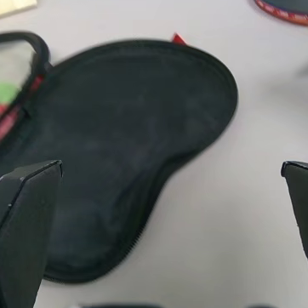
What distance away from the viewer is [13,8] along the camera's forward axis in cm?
47.5

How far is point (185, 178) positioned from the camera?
0.237 metres

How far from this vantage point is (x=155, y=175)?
0.232m

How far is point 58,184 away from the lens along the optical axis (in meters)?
0.101

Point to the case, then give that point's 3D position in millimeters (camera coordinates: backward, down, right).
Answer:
(121,125), at (-275, -23, -27)

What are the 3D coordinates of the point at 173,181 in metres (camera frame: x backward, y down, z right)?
(-0.235, 0.019, 0.013)

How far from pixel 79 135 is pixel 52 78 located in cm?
9.3

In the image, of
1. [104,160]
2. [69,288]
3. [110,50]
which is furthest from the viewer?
[110,50]

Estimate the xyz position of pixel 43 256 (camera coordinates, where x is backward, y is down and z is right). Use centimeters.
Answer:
(-8.3, 2.5, -2.8)

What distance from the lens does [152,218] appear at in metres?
0.212

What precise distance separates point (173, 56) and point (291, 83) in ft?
0.387

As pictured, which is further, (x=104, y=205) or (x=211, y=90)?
(x=211, y=90)

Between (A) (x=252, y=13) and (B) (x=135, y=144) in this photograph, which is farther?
(A) (x=252, y=13)

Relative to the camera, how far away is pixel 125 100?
0.301 m

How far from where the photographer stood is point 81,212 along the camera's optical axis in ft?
0.708

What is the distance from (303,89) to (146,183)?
0.181m

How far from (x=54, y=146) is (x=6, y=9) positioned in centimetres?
32.4

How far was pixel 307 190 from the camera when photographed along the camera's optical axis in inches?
3.63
